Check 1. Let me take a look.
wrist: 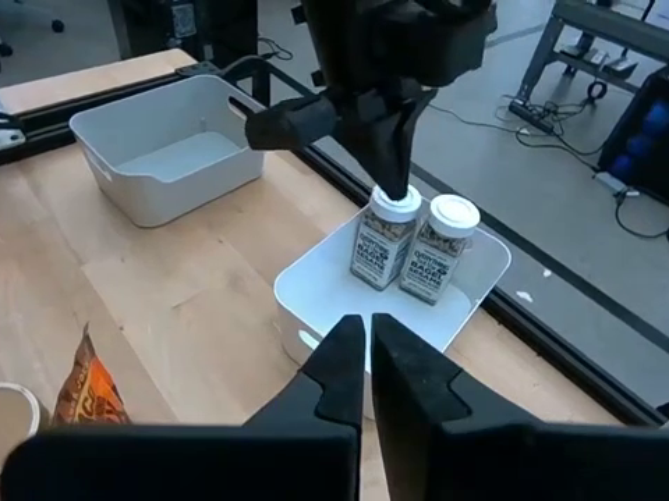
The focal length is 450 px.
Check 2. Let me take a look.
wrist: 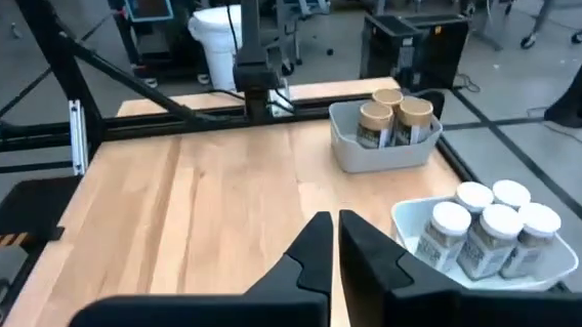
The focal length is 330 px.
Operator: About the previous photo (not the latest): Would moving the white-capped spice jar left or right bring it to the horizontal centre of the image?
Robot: Left
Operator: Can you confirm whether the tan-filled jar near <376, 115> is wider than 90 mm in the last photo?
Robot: No
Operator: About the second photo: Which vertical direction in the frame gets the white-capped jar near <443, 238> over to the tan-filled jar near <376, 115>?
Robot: Up
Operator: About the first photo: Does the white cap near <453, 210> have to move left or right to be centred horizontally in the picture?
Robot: Left
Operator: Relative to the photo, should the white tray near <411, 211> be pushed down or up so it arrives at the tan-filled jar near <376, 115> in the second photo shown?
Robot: Up
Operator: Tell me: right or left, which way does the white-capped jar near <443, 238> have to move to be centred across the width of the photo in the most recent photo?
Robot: Left
